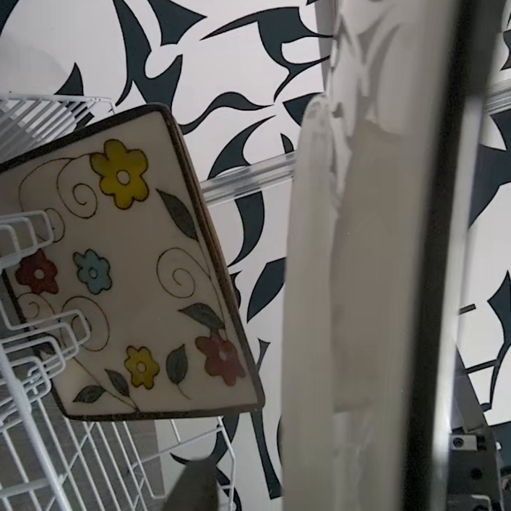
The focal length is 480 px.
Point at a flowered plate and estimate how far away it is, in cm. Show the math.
Pixel: (129, 267)
Opposite edges: (66, 137), (172, 417)
Size in pixels = √((172 − 66)² + (417 − 137)²) = 299 px
Actual size ≈ 21.3 cm
Depth = focal length × actual size / size in pixels = 480 × 21.3 / 299 = 34.2 cm
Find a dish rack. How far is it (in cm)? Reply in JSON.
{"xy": [57, 486], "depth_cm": 25.6}
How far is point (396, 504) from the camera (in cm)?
5.2
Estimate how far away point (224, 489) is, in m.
0.72
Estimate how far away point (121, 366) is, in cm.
39.2
